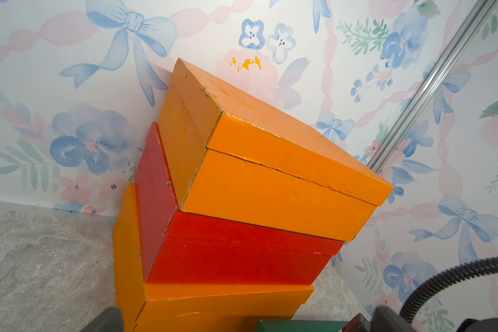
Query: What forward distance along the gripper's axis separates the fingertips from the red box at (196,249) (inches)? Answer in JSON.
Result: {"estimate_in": 7.7}
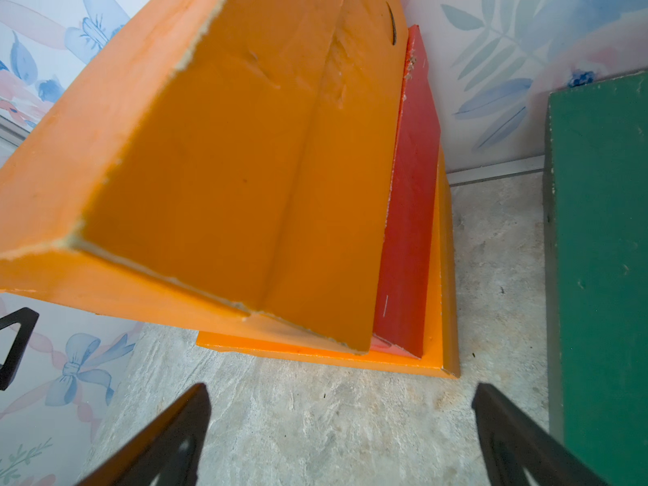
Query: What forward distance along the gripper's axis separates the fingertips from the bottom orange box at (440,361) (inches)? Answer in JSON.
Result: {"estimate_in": 3.9}
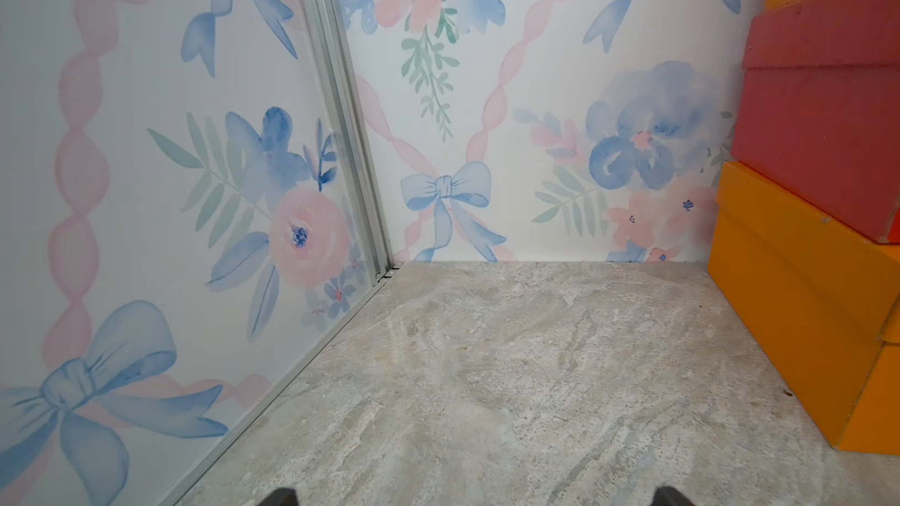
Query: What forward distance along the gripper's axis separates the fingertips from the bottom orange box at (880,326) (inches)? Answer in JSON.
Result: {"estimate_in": 3.9}
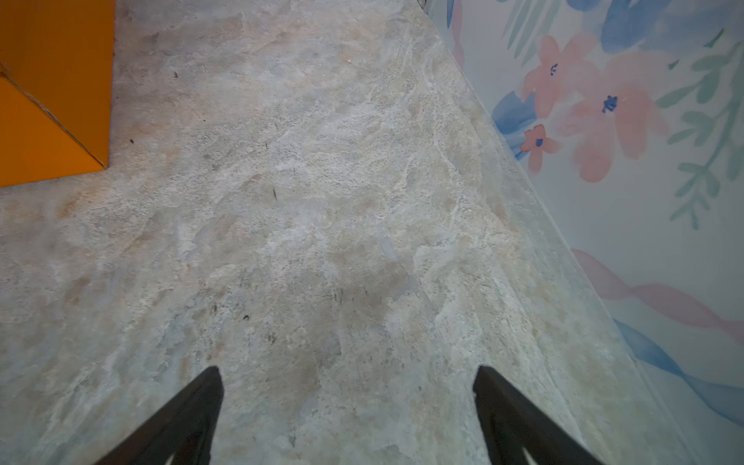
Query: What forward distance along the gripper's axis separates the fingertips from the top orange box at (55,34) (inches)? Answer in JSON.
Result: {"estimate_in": 6.1}
